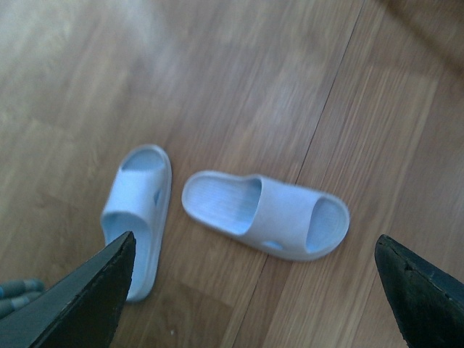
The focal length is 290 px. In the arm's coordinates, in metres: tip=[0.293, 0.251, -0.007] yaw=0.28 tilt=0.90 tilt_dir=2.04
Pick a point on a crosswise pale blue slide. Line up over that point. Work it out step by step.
Crosswise pale blue slide: pixel (264, 216)
Spot straight below the gripper: (290, 275)
Offset right in the image ≈ -0.028 m
Offset up in the image ≈ 0.075 m
Image right, in the arm's axes = (cos(yaw), sin(yaw)) = (cos(0.28), sin(0.28)) = (0.961, 0.276)
Image up, in the arm's axes = (-sin(yaw), cos(yaw)) = (-0.276, 0.961)
Move = offset right × image right + offset up × image up = -0.028 × (0.961, 0.276) + 0.075 × (-0.276, 0.961) = (-0.048, 0.064) m
Goal = tip + move = (0.293, 0.251) + (-0.048, 0.064) = (0.245, 0.315) m
Length of the move = √((-0.048)² + 0.064²) = 0.080 m
Lined up already (within 0.02 m)? 0.080 ≥ 0.02, so no
